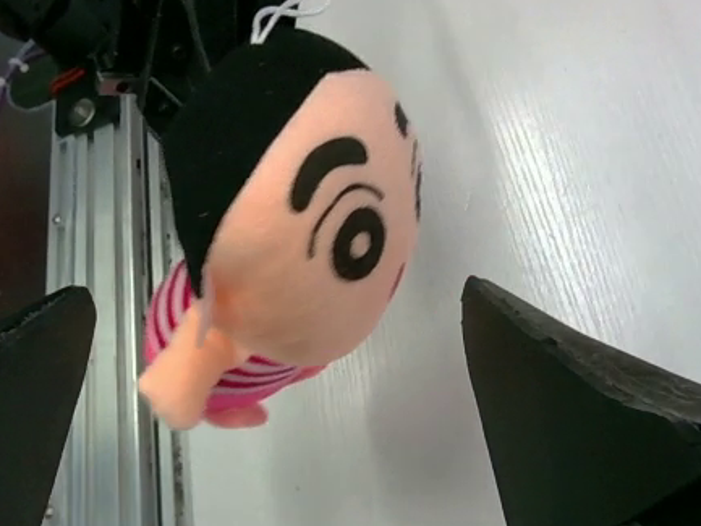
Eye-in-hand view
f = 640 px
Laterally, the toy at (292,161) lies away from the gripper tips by 0.004 m to the right.
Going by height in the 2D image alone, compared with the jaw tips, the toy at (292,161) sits higher.
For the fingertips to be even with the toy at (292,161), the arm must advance 0.043 m.
